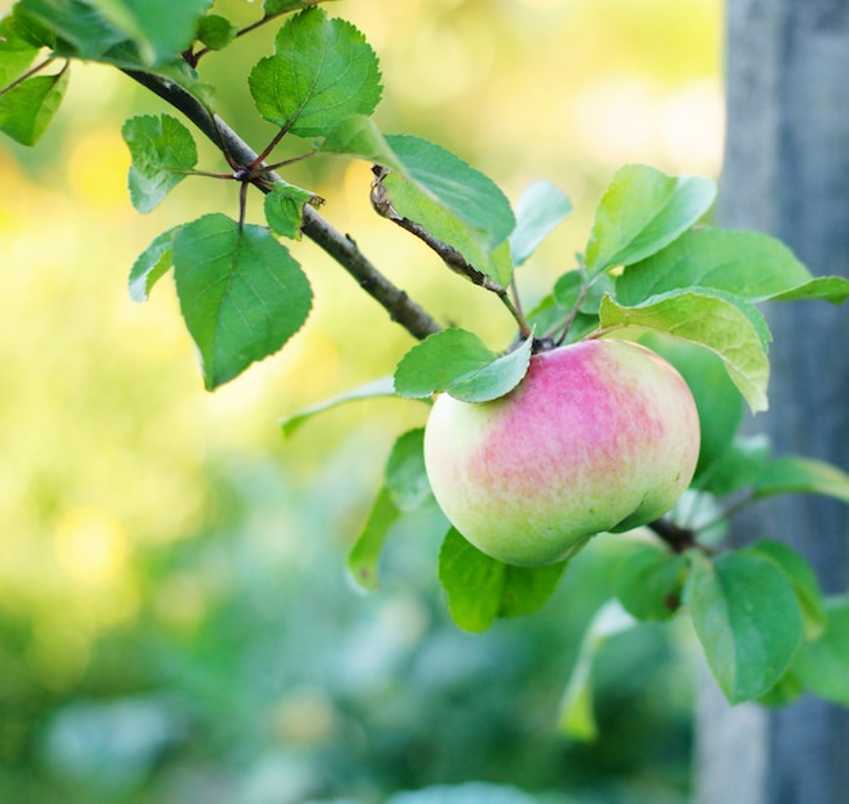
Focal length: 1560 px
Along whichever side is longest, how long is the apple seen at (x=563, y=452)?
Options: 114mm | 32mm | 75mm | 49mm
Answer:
75mm
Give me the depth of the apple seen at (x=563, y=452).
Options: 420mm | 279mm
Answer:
420mm
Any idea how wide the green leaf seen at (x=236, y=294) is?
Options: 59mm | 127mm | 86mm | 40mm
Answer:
40mm
